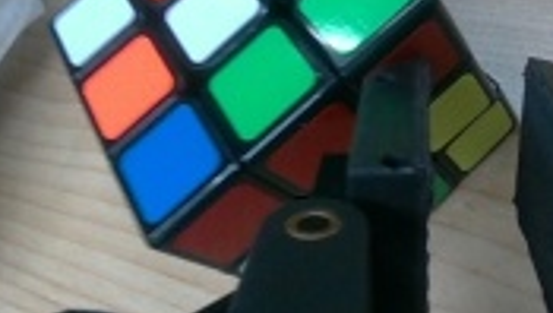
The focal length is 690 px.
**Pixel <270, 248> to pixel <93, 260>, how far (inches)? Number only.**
5.0

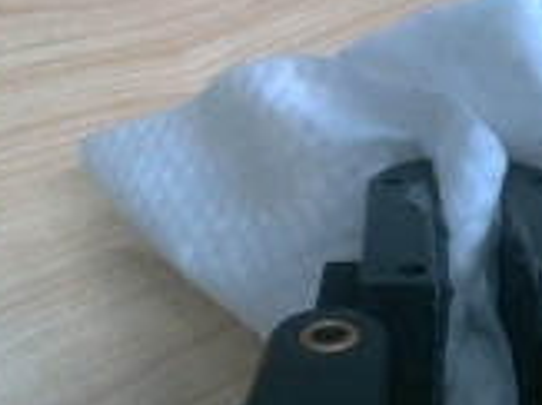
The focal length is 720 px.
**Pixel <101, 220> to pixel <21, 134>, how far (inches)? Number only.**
1.1

